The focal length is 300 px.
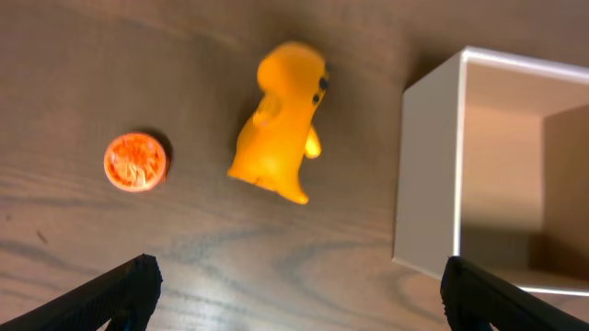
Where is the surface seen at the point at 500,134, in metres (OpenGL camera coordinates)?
(0.240, 0.037, -0.351)

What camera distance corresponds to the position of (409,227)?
0.30 metres

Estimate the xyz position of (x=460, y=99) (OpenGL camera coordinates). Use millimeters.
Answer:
(131, 53, -240)

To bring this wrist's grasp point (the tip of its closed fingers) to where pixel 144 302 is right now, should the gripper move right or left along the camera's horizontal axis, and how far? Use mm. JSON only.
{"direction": "left", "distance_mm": 47}

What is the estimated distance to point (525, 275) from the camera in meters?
0.30

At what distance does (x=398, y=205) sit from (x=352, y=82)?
0.14m

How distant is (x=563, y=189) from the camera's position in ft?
1.08

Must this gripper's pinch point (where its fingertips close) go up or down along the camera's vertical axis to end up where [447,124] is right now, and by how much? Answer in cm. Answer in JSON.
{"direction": "up", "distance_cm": 6.8}

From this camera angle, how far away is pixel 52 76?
28.6 cm

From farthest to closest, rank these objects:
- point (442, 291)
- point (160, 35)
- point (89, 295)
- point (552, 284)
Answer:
point (160, 35), point (552, 284), point (442, 291), point (89, 295)

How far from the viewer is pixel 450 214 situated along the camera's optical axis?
0.23 metres

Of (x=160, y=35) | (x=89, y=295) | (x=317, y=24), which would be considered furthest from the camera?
(x=317, y=24)

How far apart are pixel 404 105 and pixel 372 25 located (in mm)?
101

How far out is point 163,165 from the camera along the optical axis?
272 mm

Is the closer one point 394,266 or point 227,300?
point 227,300

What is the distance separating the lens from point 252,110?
31.2 cm

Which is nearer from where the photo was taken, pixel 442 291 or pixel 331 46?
pixel 442 291

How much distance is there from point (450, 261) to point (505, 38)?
40.0 centimetres

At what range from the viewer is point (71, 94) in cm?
28.7

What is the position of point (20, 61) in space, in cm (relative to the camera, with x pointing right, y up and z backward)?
(-26.5, 10.0, -28.4)

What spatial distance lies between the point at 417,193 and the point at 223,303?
0.21 metres

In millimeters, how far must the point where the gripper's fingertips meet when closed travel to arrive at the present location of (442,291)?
48

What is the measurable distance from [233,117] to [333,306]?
219 mm

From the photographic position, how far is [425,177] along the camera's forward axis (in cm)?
27.5

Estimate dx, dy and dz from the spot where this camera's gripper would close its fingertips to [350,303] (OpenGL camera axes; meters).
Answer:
(0.055, -0.108, -0.210)

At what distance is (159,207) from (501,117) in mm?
395

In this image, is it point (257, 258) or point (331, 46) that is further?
point (331, 46)
